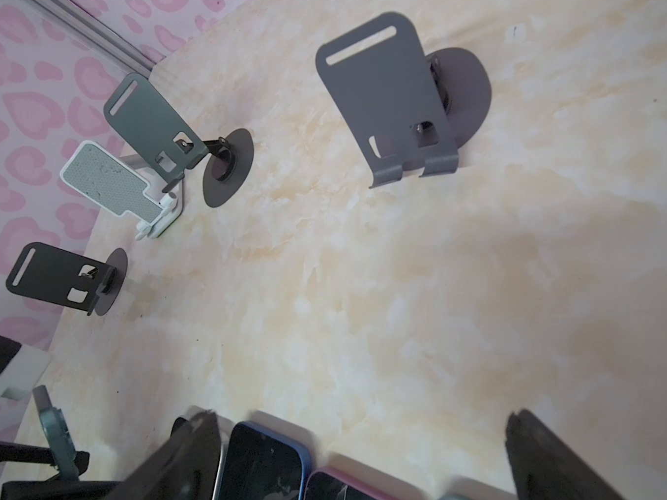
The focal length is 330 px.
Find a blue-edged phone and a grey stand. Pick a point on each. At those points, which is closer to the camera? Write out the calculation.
Blue-edged phone: pixel (269, 465), depth ≈ 20.3 cm
Grey stand: pixel (409, 102), depth ≈ 17.5 cm
Comparison: 17.5 < 20.3
Answer: grey stand
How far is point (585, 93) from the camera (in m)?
0.172
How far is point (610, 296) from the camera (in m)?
0.142
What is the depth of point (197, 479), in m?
0.087
